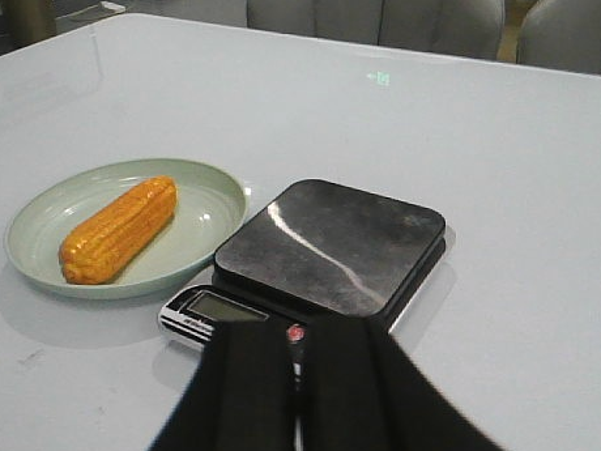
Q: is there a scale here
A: Yes
